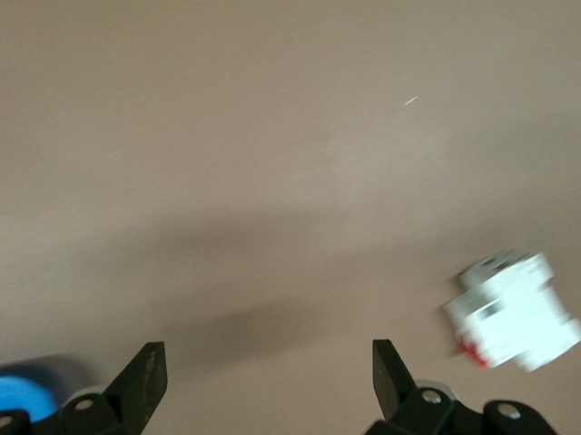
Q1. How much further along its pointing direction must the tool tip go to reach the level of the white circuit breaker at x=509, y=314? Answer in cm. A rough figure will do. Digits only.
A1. 9

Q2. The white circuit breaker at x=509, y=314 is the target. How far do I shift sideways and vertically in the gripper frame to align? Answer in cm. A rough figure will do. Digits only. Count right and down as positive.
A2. 17, 2

